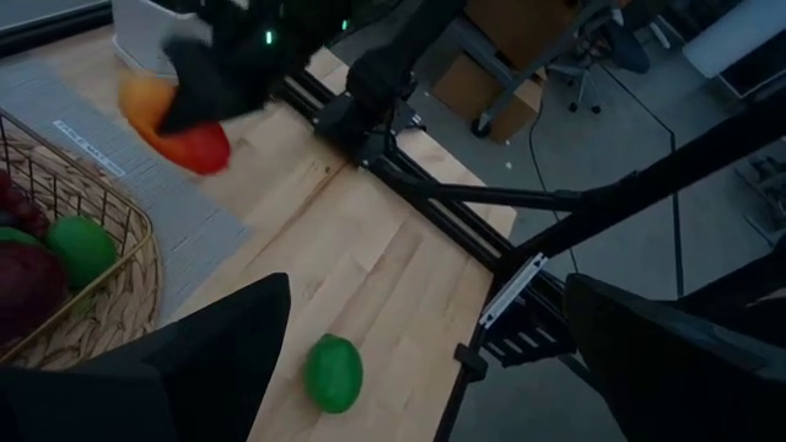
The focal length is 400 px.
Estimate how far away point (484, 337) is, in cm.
66.8
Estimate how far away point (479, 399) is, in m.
1.70
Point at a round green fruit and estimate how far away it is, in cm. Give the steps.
Pixel: (334, 364)
Opposite edges: (327, 411), (340, 337)
Size in the image = sqrt((340 - 327)^2 + (411 - 337)^2) = 75 px
Actual size: about 8.1 cm
Distance = focal length * actual size / size in the image = 400 * 8.1 / 75 = 43.2 cm
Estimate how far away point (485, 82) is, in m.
2.37
